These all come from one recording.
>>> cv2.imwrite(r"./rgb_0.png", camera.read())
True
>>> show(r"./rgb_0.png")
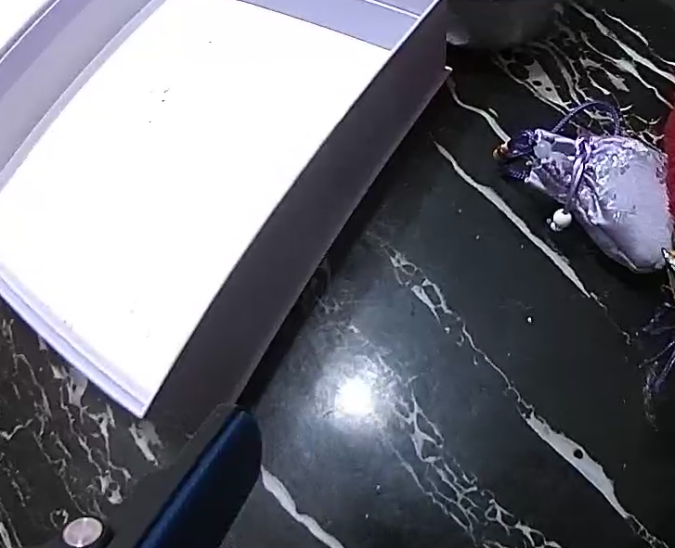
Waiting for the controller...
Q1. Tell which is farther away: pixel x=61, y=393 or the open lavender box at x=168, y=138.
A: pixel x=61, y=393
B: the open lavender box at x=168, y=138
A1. B

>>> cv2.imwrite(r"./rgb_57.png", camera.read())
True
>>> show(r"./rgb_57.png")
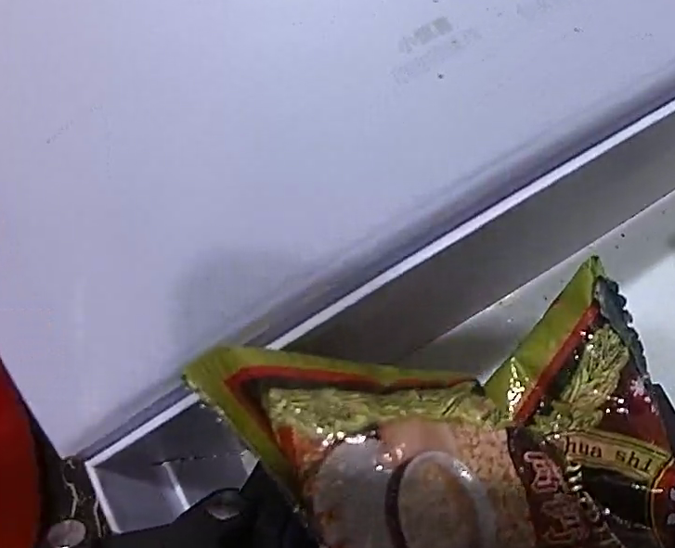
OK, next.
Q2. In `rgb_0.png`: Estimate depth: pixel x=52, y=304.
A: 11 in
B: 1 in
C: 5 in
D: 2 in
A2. A

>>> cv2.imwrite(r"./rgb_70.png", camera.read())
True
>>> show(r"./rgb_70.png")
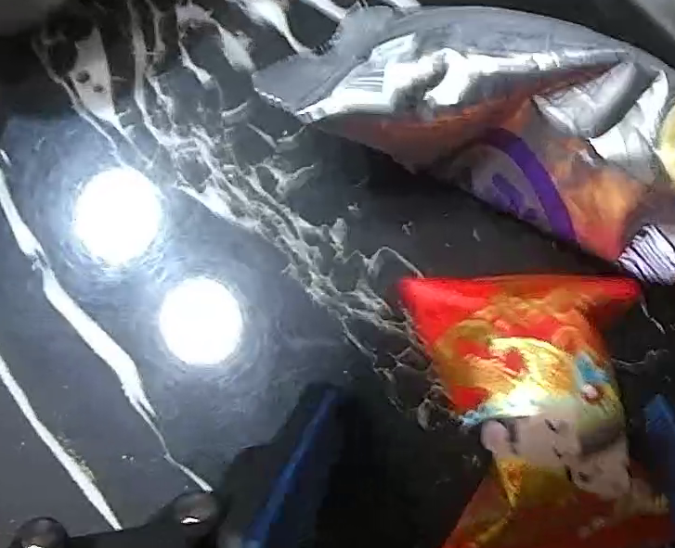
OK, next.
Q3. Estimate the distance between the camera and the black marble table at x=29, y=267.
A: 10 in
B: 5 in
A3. B

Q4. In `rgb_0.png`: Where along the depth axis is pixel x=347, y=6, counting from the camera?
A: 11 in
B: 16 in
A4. A

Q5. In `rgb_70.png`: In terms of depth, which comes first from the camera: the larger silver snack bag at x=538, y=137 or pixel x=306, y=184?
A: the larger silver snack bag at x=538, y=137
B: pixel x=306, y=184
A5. A

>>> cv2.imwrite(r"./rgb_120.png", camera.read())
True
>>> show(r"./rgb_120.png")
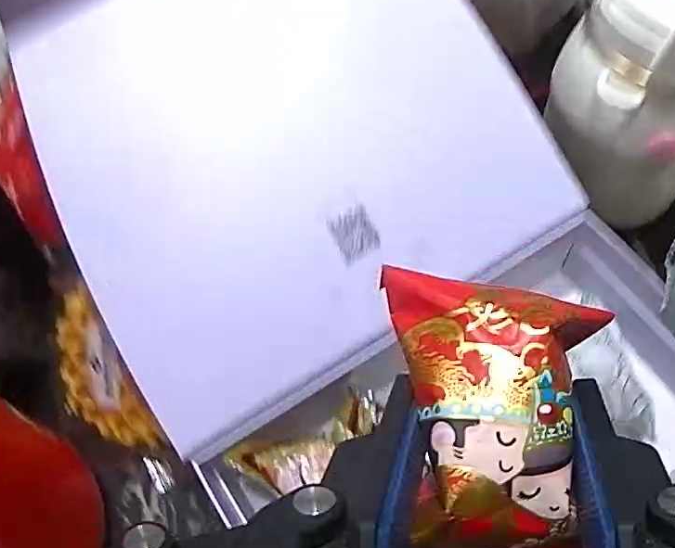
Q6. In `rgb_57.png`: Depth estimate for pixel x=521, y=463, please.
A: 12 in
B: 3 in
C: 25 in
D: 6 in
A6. B

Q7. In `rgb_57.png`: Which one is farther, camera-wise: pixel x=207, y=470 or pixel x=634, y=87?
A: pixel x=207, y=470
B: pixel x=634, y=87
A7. A

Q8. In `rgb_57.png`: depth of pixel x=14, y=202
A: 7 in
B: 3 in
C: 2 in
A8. B

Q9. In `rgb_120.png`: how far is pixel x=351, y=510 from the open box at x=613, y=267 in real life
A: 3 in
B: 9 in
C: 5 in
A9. B

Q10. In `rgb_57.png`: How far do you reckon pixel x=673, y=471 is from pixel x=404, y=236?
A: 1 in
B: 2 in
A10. B

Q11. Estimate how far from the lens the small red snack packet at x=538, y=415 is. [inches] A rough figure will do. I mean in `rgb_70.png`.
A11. 4 in

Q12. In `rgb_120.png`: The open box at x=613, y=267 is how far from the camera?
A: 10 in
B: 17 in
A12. A

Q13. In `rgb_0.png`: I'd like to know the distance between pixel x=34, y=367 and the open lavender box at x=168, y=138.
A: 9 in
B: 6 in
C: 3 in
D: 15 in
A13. B

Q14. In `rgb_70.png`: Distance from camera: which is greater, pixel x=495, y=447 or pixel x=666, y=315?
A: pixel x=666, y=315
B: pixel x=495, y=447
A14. A

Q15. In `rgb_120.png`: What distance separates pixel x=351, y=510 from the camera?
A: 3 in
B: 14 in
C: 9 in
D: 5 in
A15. A

